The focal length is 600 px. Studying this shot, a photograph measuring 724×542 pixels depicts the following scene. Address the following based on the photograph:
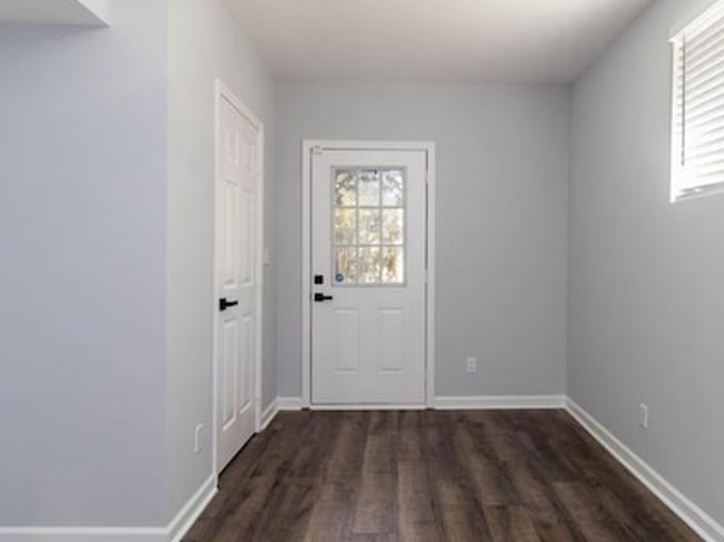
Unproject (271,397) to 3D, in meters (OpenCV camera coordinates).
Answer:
(-0.67, 0.95, 4.57)

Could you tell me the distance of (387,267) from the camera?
477 cm

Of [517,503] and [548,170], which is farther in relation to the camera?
[548,170]

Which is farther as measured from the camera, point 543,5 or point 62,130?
point 543,5

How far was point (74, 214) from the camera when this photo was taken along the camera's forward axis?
2539mm

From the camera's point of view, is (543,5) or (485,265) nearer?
(543,5)

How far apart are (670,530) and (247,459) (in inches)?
90.5

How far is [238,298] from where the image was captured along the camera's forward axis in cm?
372

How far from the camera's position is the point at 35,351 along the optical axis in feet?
8.36

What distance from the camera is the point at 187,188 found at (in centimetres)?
278

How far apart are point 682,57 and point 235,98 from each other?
239cm

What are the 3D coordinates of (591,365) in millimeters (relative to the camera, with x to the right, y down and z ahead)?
(1611, 660, 4104)

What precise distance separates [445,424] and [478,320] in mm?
901

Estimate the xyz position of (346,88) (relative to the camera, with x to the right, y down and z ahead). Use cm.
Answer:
(-11, -143, 472)

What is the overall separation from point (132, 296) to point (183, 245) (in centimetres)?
33

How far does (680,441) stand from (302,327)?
2.85 m

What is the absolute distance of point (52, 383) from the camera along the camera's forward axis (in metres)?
2.55

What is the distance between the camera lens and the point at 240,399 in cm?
374

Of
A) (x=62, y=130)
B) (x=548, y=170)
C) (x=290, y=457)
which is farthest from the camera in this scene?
(x=548, y=170)

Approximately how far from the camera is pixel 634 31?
338cm

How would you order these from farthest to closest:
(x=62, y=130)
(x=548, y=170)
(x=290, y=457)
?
(x=548, y=170), (x=290, y=457), (x=62, y=130)

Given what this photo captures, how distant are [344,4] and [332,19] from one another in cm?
23

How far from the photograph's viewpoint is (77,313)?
254 centimetres
